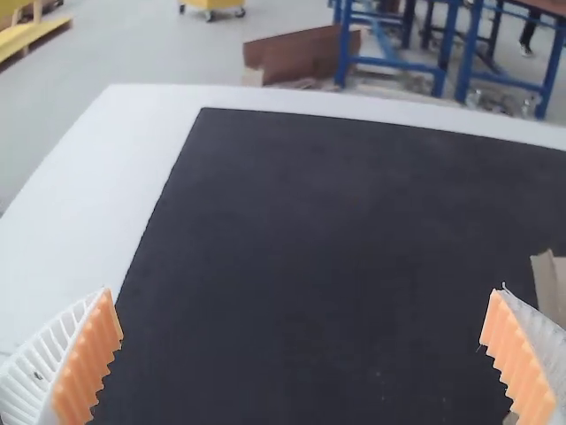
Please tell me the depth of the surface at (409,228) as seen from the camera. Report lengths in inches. Approximately 25.9 inches.
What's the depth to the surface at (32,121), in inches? Approximately 95.7 inches.
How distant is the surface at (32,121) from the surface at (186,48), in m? Approximately 1.531 metres.
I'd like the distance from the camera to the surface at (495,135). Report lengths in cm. Approximately 94.5 centimetres.
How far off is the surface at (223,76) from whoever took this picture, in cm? Approximately 311.2 centimetres.
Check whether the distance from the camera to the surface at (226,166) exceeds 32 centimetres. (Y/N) Y.
